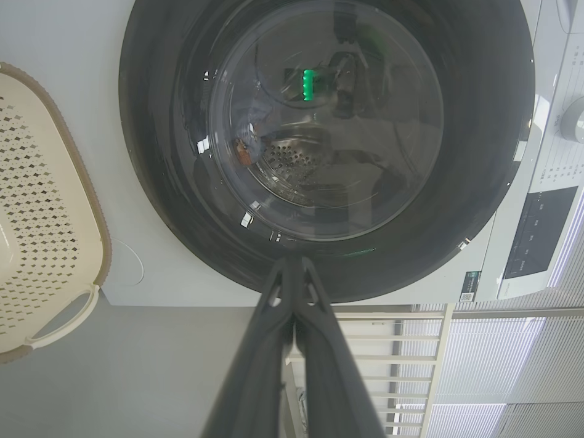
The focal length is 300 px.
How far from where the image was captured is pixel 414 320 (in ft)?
5.42

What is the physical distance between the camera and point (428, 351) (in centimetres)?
173.7

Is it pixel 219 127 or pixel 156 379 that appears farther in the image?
pixel 156 379

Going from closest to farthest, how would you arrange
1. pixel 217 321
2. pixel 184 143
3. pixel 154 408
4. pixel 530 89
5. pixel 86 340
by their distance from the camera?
pixel 530 89, pixel 184 143, pixel 86 340, pixel 154 408, pixel 217 321

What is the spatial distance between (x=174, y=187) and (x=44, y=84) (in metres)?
0.22

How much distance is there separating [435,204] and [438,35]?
195 millimetres

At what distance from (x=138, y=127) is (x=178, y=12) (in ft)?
0.45

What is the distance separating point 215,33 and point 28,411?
59.3 cm

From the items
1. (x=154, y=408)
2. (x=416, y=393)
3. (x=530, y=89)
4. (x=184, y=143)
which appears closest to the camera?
(x=530, y=89)

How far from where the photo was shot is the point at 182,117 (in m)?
0.38

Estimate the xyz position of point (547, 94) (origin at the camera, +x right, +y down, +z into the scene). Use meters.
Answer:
(0.306, -0.150, 0.343)

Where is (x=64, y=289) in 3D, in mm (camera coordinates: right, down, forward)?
(-307, 96, 404)

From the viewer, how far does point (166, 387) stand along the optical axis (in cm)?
79.3

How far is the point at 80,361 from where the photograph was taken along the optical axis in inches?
21.14

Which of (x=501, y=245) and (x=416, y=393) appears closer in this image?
(x=501, y=245)

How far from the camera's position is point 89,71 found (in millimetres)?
388

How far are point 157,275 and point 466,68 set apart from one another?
21.60 inches

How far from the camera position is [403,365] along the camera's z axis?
1.82m

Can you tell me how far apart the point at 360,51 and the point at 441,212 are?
0.23 m

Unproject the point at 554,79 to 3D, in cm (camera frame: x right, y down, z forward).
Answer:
(30.9, -16.5, 33.6)

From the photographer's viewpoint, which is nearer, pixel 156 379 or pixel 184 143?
pixel 184 143

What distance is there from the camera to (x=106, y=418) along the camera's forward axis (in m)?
0.58

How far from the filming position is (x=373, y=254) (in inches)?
16.76
